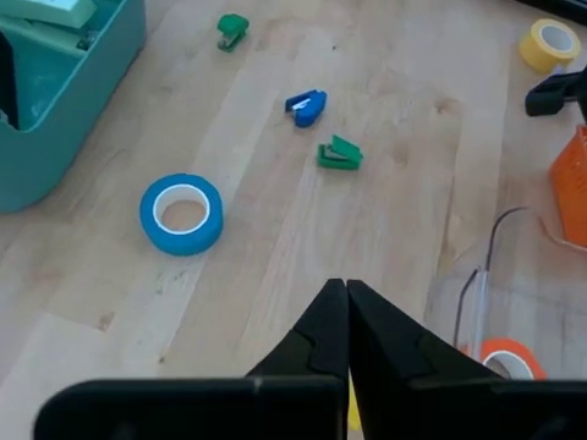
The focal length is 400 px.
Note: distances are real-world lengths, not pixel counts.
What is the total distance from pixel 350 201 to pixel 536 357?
0.20 m

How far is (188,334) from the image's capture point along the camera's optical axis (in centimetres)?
29.4

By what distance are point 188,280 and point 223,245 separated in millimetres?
39

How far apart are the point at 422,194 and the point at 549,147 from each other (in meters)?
0.17

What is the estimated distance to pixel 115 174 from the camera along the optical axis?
33.7 centimetres

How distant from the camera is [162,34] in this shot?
403 millimetres

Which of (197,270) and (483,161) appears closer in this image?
(197,270)

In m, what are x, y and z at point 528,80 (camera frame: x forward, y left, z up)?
(0.449, -0.273, 0.163)

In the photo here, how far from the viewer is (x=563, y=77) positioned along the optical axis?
1.086 feet

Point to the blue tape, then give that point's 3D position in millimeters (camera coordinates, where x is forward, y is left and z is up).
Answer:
[182,213], at (323, 89, 5)

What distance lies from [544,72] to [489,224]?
0.741 ft

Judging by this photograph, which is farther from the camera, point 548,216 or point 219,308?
point 548,216

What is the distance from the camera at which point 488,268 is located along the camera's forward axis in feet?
1.14

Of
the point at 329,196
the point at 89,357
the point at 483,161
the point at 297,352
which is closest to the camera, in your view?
the point at 297,352

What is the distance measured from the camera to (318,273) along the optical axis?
0.33m

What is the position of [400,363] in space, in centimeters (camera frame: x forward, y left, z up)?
(6.2, -1.7, -2.3)

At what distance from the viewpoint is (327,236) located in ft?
1.11

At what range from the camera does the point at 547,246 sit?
14.33 inches
